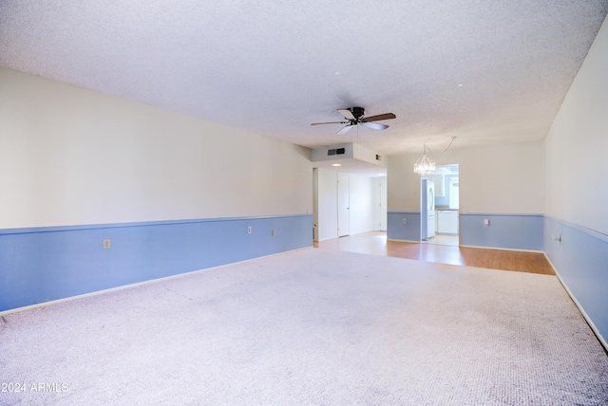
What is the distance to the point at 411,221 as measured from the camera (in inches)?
321

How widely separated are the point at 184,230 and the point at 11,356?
8.31 feet

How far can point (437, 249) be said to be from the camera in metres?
6.89

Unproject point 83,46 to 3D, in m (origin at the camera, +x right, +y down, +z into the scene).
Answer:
(-1.97, -1.40, 2.56)

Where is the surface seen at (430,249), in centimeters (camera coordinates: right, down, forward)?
(299, 111, 676)

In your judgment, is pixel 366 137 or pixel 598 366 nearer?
pixel 598 366

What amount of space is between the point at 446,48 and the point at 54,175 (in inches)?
170

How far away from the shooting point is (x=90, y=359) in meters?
2.08

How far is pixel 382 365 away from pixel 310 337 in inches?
25.7

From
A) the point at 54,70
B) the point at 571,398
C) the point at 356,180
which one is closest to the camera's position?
the point at 571,398

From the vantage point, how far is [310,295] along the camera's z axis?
3.50 m

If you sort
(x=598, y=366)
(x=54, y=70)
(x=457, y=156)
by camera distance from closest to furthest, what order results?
(x=598, y=366)
(x=54, y=70)
(x=457, y=156)

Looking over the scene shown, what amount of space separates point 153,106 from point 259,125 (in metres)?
1.71

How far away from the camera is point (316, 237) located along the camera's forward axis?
834 cm

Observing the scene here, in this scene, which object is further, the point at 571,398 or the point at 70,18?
the point at 70,18

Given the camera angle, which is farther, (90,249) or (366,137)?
(366,137)

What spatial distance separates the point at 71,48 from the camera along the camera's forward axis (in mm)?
2600

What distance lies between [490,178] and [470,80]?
4.62 meters

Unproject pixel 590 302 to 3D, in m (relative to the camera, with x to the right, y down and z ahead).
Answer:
(2.61, 0.90, 2.61)

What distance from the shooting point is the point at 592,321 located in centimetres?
255

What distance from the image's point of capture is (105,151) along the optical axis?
368cm

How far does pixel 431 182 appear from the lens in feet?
29.6

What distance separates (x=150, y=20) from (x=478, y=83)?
3.33 meters
